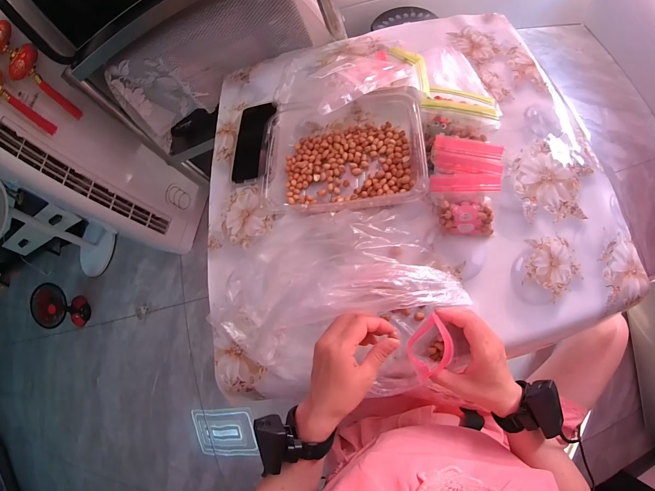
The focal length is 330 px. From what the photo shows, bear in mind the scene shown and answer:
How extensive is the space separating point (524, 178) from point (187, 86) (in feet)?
2.172

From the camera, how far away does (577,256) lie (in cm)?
35.3

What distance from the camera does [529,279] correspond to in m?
0.370

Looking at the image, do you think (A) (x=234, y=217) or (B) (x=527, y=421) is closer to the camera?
(B) (x=527, y=421)

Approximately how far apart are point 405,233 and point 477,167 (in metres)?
0.132

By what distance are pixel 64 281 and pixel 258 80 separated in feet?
5.938

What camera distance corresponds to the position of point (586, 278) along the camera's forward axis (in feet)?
1.116

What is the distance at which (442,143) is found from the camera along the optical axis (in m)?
0.400

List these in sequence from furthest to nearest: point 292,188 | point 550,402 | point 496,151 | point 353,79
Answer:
point 292,188 > point 353,79 > point 496,151 > point 550,402

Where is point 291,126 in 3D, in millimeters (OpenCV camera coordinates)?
(-64, -200, 531)

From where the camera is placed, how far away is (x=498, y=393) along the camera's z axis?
11.98 inches

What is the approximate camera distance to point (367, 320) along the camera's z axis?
1.090ft

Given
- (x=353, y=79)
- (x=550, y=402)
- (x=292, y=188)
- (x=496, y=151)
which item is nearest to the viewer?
(x=550, y=402)

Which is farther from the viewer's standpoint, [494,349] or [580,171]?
[580,171]

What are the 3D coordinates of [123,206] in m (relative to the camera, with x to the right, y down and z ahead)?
(-0.652, -0.109, 0.896)

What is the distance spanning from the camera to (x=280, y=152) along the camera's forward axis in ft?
1.706

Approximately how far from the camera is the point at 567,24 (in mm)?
1031

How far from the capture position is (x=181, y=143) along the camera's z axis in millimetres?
848

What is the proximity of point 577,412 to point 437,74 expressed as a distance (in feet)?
2.010

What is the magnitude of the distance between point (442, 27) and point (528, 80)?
0.210 meters

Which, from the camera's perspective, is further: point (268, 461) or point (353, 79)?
point (353, 79)

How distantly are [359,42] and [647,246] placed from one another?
111.6 cm

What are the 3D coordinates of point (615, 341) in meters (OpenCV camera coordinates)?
(0.453, 0.168, 0.362)
